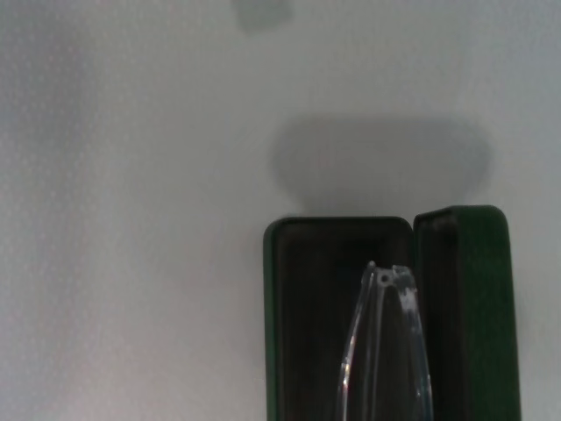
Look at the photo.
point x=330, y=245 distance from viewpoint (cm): 22.7
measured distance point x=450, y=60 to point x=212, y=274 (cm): 16.0
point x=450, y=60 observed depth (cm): 27.0
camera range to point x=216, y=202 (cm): 23.4
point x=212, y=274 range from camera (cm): 23.1
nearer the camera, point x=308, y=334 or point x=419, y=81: point x=308, y=334
